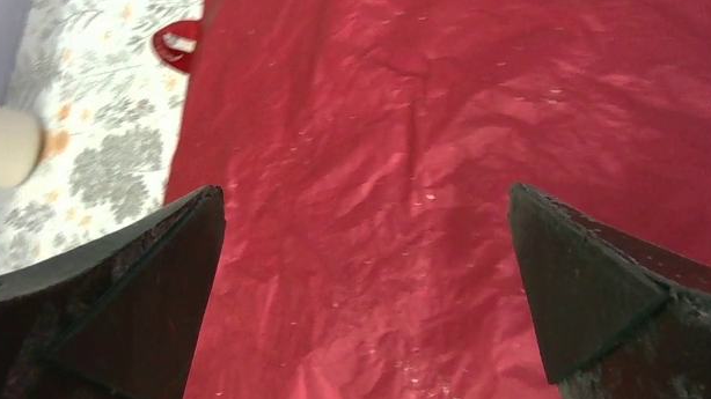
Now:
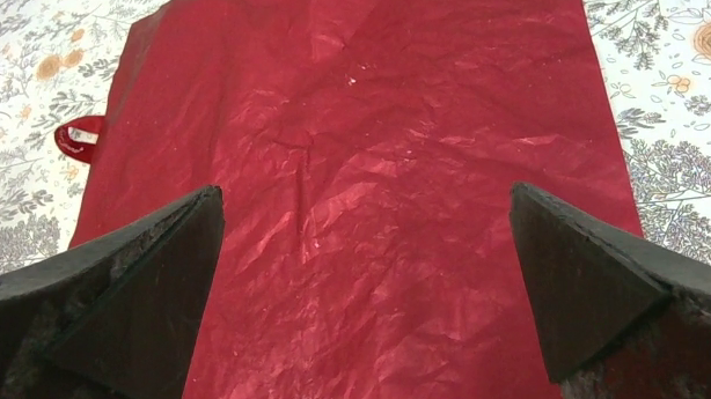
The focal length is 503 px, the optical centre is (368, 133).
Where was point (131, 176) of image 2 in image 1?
[228, 92]
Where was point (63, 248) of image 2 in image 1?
[164, 164]
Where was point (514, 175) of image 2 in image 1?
[707, 137]
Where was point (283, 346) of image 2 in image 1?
[387, 306]
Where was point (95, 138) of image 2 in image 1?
[192, 45]
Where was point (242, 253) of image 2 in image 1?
[344, 194]
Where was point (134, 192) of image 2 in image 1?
[232, 111]
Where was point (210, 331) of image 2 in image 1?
[309, 275]
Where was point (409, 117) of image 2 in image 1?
[559, 43]
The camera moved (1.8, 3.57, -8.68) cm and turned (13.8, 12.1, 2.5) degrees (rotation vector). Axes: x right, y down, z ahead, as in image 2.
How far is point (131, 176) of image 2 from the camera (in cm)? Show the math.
In image 1: (228, 92)
Lens distortion: small
Corrected for the turn = (228, 92) rotated by (-13.8, -12.1, -2.5) degrees = (102, 225)
Parallax in y = 225 - 176 = 49 px
Pixels from centre = 225 - 133 = 92 px
Depth = (focal length * move down - pixels from centre * move ahead) / parallax = (503 * 3.57 - 92 * (-8.68)) / 49 = (1795.71 - (-798.56)) / 49 = 2594.27 / 49 = 52.9 cm
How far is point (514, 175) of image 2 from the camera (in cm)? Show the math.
In image 1: (707, 137)
Lens distortion: small
Corrected for the turn = (707, 137) rotated by (-13.8, -12.1, -2.5) degrees = (579, 242)
Parallax in y = 242 - 175 = 67 px
Pixels from centre = 242 - 133 = 109 px
Depth = (focal length * move down - pixels from centre * move ahead) / parallax = (503 * 3.57 - 109 * (-8.68)) / 67 = (1795.71 - (-946.12)) / 67 = 2741.83 / 67 = 40.9 cm
